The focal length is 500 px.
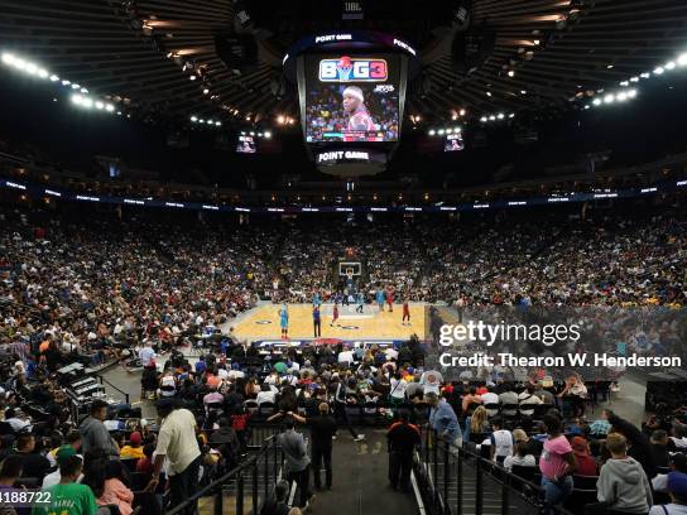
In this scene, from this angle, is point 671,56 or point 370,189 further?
point 370,189

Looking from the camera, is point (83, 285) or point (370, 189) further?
point (370, 189)

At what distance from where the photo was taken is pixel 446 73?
25.3 m

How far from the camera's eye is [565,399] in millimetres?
11068

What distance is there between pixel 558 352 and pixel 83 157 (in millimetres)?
41373

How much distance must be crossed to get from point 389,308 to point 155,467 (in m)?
26.2

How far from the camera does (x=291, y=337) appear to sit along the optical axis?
76.2 ft

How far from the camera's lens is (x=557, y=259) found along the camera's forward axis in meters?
36.1

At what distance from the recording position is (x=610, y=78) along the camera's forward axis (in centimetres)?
2675

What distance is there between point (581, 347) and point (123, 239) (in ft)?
120

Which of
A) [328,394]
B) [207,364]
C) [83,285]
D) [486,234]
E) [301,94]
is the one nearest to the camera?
[328,394]

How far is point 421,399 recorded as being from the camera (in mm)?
10441

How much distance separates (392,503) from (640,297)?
2158 centimetres

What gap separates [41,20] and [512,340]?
19.4m

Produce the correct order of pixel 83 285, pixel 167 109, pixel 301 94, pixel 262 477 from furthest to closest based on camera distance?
pixel 167 109 > pixel 83 285 > pixel 301 94 > pixel 262 477

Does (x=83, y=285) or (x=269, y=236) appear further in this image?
(x=269, y=236)

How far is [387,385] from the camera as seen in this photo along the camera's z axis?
1228 centimetres

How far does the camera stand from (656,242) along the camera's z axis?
102ft

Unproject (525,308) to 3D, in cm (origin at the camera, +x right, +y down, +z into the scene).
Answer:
(407, 114, 1104)

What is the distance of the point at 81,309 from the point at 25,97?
857 inches

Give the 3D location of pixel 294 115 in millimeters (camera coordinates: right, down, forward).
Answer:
(-3244, -9516, 33585)

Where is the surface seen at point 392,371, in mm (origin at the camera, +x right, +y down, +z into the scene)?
(1337, 3132, 13668)

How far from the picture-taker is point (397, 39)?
19395 mm
